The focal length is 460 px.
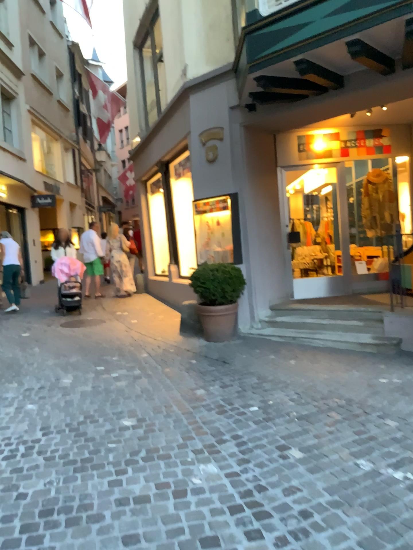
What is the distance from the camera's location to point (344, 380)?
4.11 metres

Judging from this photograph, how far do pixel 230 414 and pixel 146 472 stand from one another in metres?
0.96

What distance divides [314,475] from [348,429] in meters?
0.67

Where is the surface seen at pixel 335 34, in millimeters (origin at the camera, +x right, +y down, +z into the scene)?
(1187, -2146, 4211)

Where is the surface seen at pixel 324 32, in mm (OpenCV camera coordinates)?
(1099, -2185, 4250)

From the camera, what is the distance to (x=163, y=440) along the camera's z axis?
3.06 m

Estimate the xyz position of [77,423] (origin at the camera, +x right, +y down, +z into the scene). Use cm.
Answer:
(-95, 114, 340)

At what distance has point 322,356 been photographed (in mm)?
4996

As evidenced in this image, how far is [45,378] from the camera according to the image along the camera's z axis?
4.54 metres

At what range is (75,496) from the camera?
8.03ft

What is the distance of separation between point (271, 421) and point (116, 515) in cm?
138

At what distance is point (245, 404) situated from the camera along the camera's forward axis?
12.0 ft

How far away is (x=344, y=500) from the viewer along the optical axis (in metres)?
2.29

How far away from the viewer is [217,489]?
2439 millimetres

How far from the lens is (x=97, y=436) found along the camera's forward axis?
3.17 m
